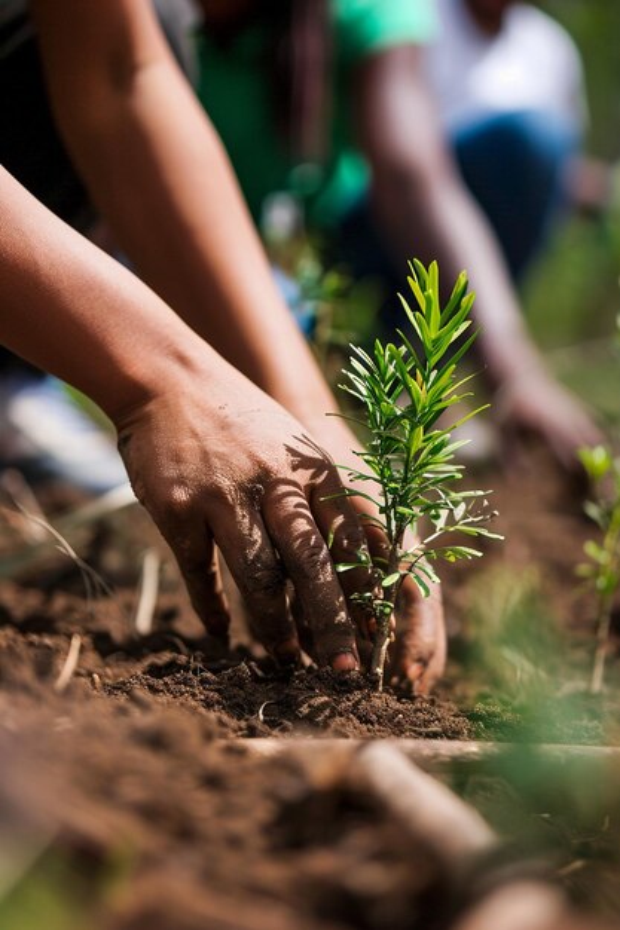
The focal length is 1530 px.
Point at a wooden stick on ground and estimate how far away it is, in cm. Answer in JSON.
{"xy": [420, 804], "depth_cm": 56.6}
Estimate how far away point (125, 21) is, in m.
0.953
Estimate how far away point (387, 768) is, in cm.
58.6
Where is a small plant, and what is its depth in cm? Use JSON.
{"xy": [414, 447], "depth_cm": 71.3}
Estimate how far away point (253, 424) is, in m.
0.762
